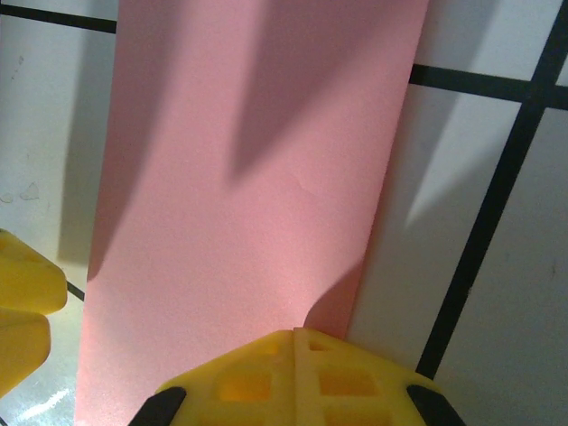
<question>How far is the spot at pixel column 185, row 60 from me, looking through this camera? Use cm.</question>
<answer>About 10.4 centimeters</answer>
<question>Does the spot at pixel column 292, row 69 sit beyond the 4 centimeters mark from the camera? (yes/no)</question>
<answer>Yes</answer>
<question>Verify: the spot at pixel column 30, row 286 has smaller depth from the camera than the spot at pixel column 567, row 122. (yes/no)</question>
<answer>No</answer>
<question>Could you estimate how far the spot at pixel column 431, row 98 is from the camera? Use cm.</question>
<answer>About 7.4 centimeters</answer>
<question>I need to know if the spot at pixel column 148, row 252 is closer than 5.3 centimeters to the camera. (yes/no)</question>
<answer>No</answer>
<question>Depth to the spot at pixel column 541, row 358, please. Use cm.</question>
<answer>About 6.8 centimeters</answer>
